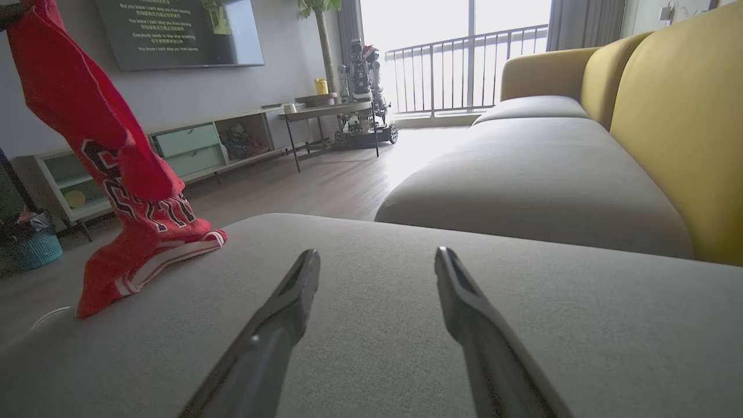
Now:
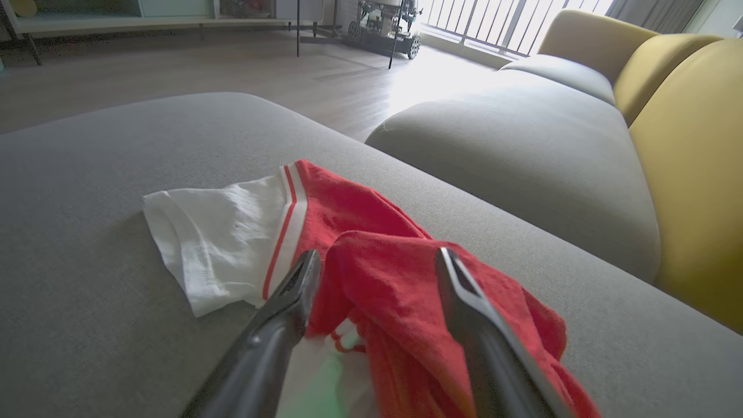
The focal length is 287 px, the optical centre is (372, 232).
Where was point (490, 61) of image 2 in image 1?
[463, 121]
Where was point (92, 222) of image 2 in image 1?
[171, 345]
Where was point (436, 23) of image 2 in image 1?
[406, 109]
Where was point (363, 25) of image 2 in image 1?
[346, 131]
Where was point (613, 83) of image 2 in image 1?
[579, 100]
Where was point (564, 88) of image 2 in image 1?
[533, 120]
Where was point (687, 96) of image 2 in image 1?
[645, 87]
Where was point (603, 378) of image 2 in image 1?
[656, 352]
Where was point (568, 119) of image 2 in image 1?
[546, 143]
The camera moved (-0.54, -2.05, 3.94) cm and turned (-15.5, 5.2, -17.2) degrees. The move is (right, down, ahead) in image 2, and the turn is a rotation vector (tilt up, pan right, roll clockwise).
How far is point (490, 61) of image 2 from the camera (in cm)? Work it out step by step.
Same point in image 1: (463, 121)
Lens distortion: small
Without the rotation = (463, 121) rotated by (15.5, -5.2, 17.2) degrees = (490, 60)
Parallax in y = 60 - 61 = -1 px, too small to triangulate
Depth by eye ≈ 316.2 cm
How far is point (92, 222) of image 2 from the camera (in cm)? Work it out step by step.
Same point in image 1: (171, 345)
Lens distortion: too large to triangulate
Depth by eye ≈ 22.1 cm
